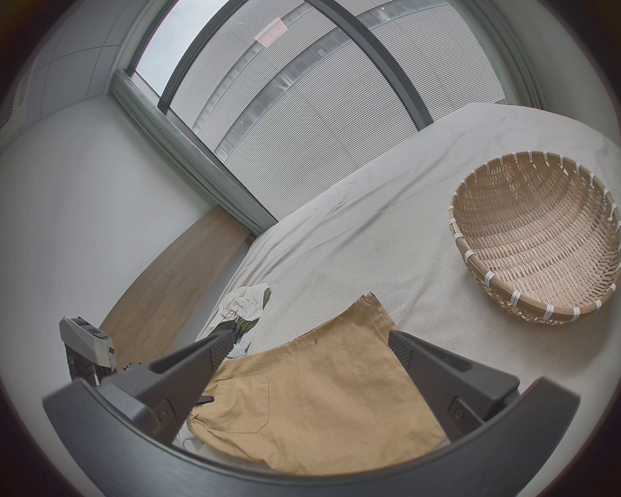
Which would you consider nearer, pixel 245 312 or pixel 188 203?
pixel 245 312

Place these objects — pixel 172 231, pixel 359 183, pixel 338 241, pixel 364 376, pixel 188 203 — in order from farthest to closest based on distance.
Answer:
pixel 188 203
pixel 172 231
pixel 359 183
pixel 338 241
pixel 364 376

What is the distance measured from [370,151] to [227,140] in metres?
1.11

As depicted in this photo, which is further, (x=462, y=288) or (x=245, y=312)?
(x=245, y=312)

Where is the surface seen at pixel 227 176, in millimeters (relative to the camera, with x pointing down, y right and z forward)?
(-592, -672, 1212)

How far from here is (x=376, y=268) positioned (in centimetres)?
33.4

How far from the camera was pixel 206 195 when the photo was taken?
130.6 centimetres

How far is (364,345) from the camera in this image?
230 millimetres

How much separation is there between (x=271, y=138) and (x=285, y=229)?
0.70 m

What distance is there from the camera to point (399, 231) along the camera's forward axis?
0.35 m

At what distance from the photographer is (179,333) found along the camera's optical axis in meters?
0.75

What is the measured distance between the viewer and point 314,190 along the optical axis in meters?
1.26

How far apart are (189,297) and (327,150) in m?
1.33

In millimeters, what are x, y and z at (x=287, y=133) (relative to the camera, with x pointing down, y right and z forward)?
(-821, -159, 1042)

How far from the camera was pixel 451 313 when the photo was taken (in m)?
0.17

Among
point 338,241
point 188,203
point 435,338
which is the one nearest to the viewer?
point 435,338

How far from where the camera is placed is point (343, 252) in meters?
0.46

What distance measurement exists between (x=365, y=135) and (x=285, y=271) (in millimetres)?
1016

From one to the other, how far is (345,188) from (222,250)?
994 millimetres

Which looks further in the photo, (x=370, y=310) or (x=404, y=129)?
(x=404, y=129)

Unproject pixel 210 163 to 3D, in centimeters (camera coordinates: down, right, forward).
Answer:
(-68.6, -79.5, 113.4)

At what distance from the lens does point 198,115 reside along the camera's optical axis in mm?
1018

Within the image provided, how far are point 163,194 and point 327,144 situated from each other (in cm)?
133.7
